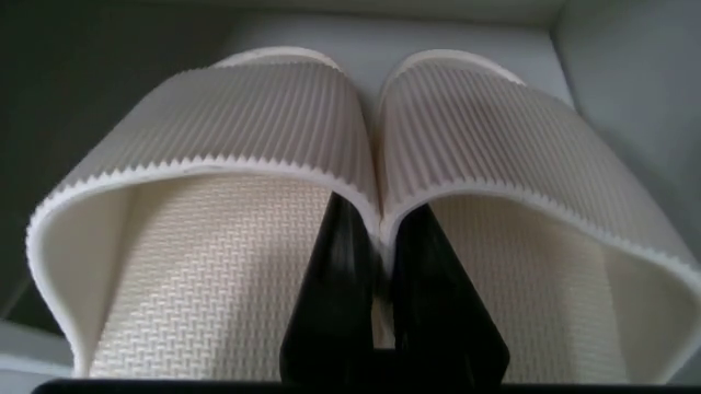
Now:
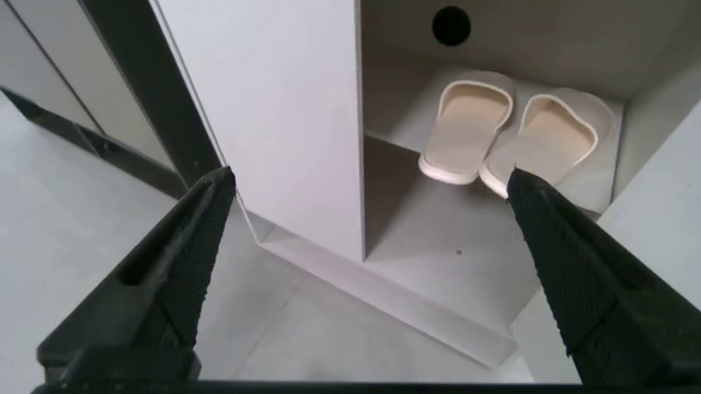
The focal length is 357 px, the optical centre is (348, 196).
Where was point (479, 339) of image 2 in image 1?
out of view
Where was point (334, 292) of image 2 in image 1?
out of view
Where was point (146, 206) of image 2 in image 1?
out of view
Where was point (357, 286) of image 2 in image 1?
out of view
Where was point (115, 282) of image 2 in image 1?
on the gripper
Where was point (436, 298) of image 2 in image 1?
out of view
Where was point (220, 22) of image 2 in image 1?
out of view
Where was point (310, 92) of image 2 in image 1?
out of view
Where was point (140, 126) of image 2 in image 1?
out of view
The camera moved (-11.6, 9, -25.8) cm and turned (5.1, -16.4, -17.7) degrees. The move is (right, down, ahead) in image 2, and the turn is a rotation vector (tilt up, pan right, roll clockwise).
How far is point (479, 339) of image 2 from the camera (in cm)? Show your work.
Match in image 1: out of view, so can't triangulate
Estimated depth ≈ 65.9 cm
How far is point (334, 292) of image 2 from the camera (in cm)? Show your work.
Match in image 1: out of view, so can't triangulate
Estimated depth ≈ 78.4 cm
